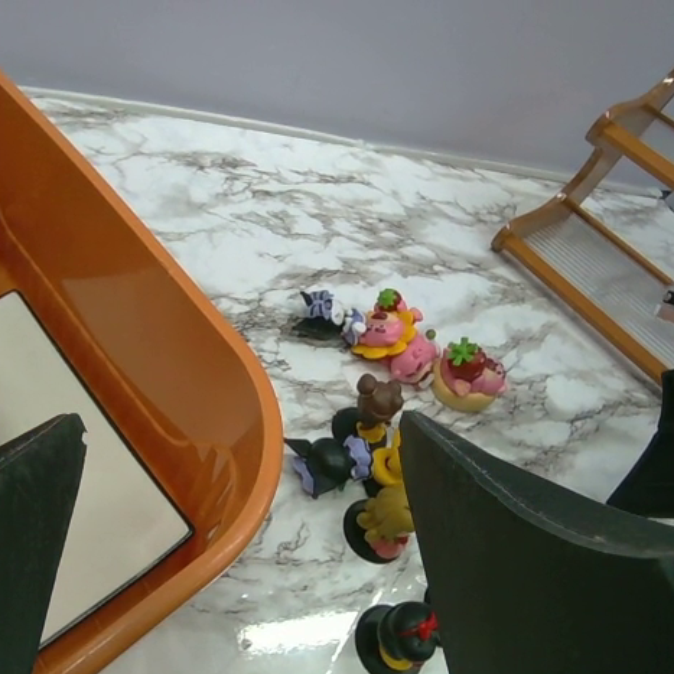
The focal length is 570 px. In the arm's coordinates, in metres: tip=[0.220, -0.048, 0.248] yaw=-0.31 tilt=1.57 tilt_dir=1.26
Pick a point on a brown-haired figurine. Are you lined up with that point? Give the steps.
Brown-haired figurine: pixel (378, 526)
Spot straight below the gripper: (149, 637)
Error right in the image: about 0.137 m
Error up in the image: about 0.068 m
Image right, in the arm's axes = (cos(yaw), sin(yaw)) = (cos(-0.31), sin(-0.31)) = (0.952, -0.305)
Image up, in the arm's axes = (-sin(yaw), cos(yaw)) = (0.305, 0.952)
Move = error right * image right + error up * image up = 0.137 * (0.952, -0.305) + 0.068 * (0.305, 0.952) = (0.151, 0.023) m
Goal = tip + move = (0.220, -0.048) + (0.151, 0.023) = (0.371, -0.025) m
Length of the move = sqrt(0.151^2 + 0.023^2) = 0.153 m
Lined up (within 0.02 m)? 0.153 >= 0.02, so no
